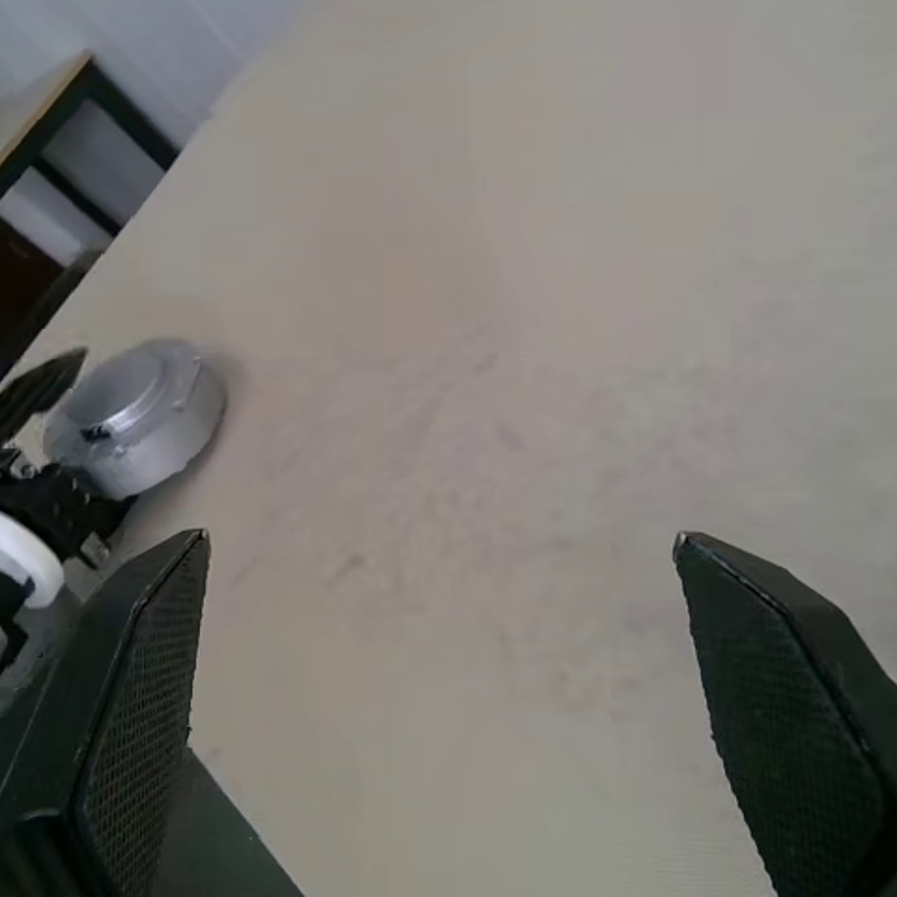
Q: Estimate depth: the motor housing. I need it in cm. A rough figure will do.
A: About 36 cm.
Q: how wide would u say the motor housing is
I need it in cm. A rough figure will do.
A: I'd put it at 8 cm.
